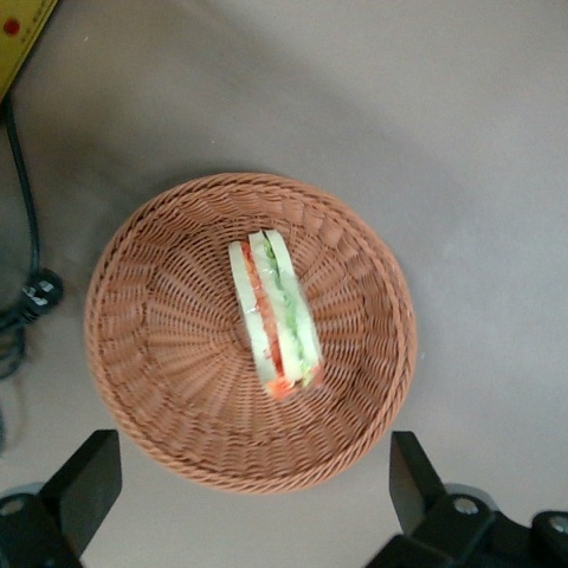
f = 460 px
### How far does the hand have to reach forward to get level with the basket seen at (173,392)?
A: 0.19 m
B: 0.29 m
B

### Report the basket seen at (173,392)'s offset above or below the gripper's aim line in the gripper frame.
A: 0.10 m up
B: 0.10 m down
B

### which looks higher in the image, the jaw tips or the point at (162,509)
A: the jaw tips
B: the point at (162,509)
A

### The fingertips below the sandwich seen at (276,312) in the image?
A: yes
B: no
A

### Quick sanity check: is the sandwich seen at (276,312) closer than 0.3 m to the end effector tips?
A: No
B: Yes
B

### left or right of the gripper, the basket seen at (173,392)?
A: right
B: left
B

